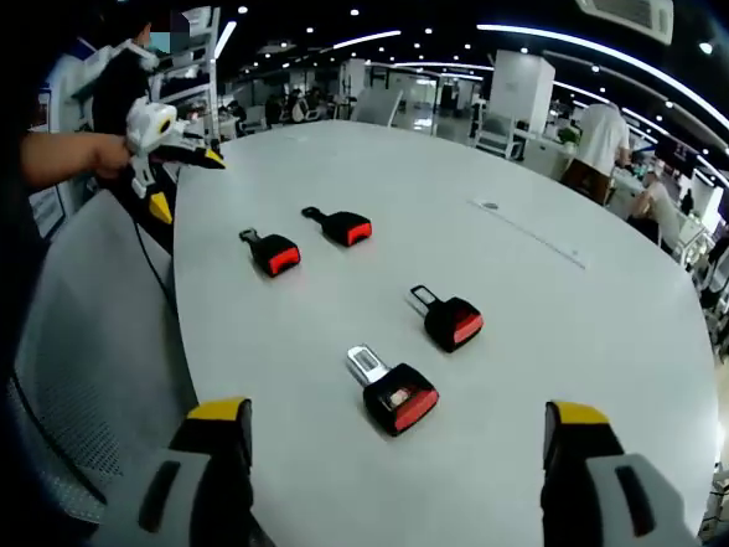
Q: Based on this photo, what's the distance between point (196, 421) and point (246, 156)? (Unit: centimeters)
A: 105.0
Q: What depth would a depth sensor at the camera report for point (253, 161)? (Unit: centimeters)
A: 81.0
Q: Can you tell me which is farther away, point (238, 407) or point (340, 318)?
A: point (340, 318)
Q: Find the distance between point (383, 82) and the camera. (Unit: centimeters)
A: 480.8
